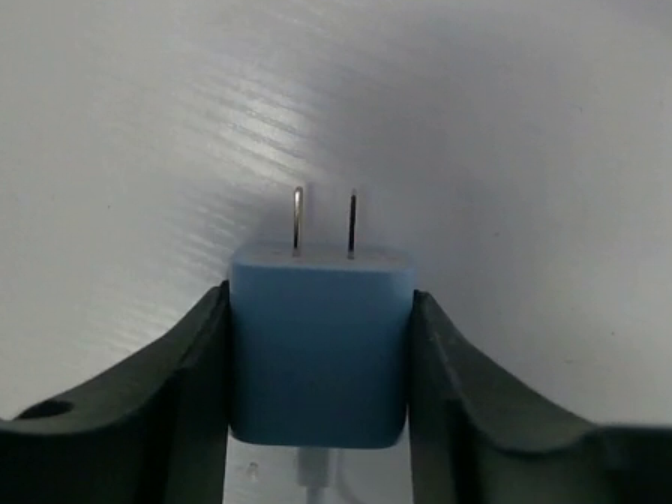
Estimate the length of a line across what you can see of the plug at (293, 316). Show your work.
True span: about 3.8 cm
Endpoints: (231, 315), (407, 320)
Apparent span = sqrt((407 - 231)^2 + (320 - 315)^2) = 176 px
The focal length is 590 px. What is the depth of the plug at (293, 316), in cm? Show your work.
Distance = focal length * true span / apparent span = 590 * 3.8 / 176 = 12.7 cm
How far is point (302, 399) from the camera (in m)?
0.13
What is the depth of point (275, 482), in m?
0.16
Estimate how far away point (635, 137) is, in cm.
14.6
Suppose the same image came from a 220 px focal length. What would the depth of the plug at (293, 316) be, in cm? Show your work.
Distance = focal length * true span / apparent span = 220 * 3.8 / 176 = 4.8 cm
